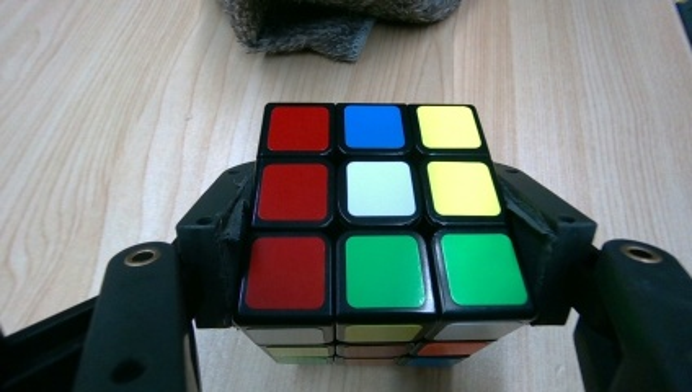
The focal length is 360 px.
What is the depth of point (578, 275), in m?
0.072
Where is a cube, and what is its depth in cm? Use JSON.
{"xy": [379, 213], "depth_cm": 8.1}
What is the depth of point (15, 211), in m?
0.156
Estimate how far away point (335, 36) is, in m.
0.185
